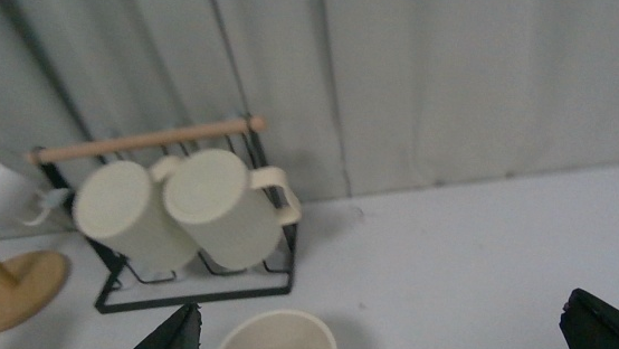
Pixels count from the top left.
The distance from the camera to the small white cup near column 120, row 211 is 37.8 centimetres.
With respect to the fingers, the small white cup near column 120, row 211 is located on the left.
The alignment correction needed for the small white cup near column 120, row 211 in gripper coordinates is 18.6 centimetres to the left and 12.4 centimetres down.
